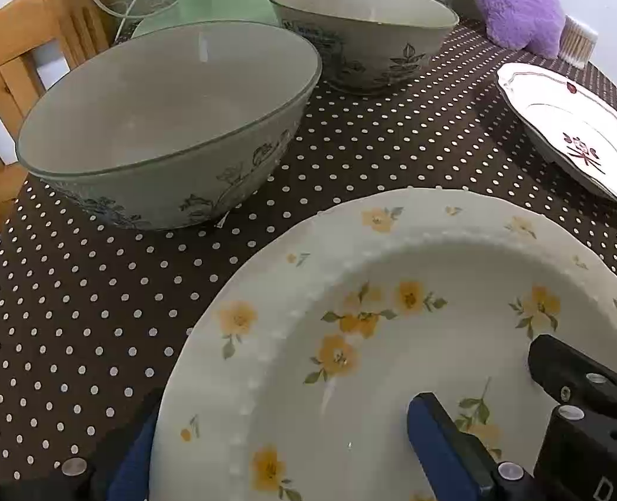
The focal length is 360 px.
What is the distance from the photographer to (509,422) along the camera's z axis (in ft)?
0.36

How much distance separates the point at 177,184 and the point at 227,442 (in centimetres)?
7.5

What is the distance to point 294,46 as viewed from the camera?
13.9 centimetres

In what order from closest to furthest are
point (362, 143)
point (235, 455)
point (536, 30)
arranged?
1. point (235, 455)
2. point (362, 143)
3. point (536, 30)

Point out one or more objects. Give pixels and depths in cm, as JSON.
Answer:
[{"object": "large round plate", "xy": [345, 387], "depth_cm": 11.4}, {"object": "brown polka-dot tablecloth", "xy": [78, 328], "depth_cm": 13.5}, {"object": "large grey floral bowl", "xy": [169, 121], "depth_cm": 16.7}]

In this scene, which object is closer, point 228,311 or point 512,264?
point 228,311

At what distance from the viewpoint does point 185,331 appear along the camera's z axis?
137 mm

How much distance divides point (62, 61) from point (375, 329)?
538 mm

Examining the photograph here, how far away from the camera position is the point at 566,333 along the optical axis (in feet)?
0.40

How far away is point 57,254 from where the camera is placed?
157mm

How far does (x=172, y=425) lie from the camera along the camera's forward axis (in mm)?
85

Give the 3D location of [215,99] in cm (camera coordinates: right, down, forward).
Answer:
(-4.5, -7.8, 16.9)

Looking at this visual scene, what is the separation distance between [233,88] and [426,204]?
0.350 feet

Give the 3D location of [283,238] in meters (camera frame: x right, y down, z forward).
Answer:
(-0.008, -0.004, 0.123)

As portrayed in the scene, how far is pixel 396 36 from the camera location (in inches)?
6.78

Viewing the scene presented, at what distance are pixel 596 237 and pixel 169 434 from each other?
0.25 m

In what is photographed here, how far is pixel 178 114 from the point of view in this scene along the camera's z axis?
6.63 inches

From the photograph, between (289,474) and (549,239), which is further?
(549,239)
